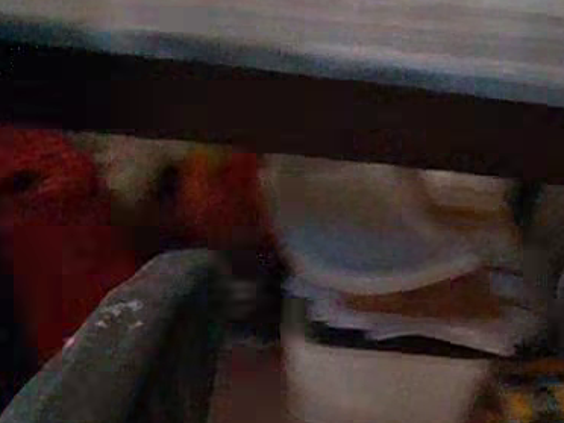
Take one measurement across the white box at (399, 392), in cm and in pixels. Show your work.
True span ~ 28.6 cm
Opposite edges: (282, 357), (468, 413)
Span in the image = sqrt((468 - 282)**2 + (413 - 357)**2) = 194 px
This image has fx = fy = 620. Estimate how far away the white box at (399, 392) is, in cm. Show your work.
Distance = focal length * true span / span in the image = 620 * 28.6 / 194 = 91.4 cm
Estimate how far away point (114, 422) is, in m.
0.061
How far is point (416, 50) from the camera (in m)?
0.399
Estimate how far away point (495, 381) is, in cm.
94.5
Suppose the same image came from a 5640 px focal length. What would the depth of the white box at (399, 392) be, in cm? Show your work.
Distance = focal length * true span / span in the image = 5640 * 28.6 / 194 = 831.5 cm
